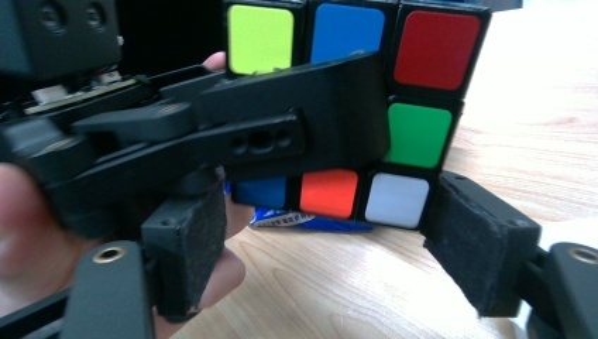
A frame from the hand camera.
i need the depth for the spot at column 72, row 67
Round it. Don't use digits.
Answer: Nine centimetres
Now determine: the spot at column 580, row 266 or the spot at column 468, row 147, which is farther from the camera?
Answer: The spot at column 468, row 147
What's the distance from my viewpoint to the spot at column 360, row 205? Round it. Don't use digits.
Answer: Nine centimetres
